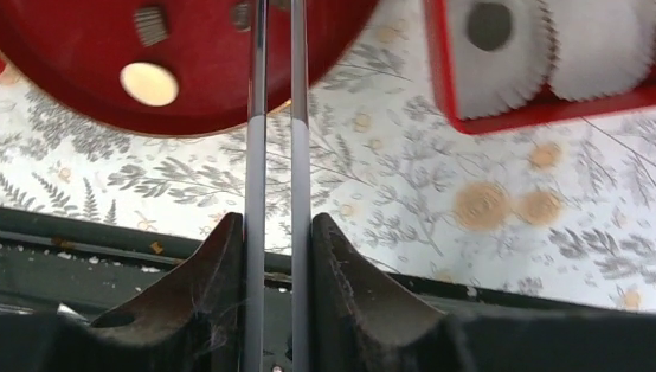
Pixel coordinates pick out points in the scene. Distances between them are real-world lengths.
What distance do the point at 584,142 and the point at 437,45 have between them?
5.36 inches

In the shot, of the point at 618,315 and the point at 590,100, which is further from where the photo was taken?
the point at 590,100

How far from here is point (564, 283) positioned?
0.405 metres

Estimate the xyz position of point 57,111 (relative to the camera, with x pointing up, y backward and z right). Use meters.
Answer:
(0.056, -0.366, -0.205)

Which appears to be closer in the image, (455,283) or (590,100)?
(590,100)

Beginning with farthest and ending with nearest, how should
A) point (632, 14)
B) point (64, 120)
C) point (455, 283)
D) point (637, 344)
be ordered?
point (455, 283)
point (64, 120)
point (632, 14)
point (637, 344)

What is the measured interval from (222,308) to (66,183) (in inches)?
14.10

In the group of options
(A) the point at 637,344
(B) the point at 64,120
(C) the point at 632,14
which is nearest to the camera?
(A) the point at 637,344

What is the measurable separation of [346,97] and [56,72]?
20.9 cm

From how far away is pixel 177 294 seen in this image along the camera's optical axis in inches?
3.33

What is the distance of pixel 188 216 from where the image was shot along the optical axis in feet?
1.292

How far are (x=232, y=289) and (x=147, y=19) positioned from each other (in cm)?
27.7

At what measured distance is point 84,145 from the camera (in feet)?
1.231

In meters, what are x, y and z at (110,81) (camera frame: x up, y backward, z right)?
(0.076, -0.354, -0.157)

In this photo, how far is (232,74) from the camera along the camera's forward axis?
0.351 meters

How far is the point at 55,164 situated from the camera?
38.1cm

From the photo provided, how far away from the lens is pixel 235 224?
5.03 inches

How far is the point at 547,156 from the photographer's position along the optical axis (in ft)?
1.217

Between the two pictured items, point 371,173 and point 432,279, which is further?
point 432,279

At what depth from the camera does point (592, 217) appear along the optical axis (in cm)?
38.6

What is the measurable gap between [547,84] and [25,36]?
358 mm

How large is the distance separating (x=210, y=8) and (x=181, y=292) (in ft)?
0.952

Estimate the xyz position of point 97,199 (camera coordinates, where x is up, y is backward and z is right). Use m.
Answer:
(-0.011, -0.391, -0.183)
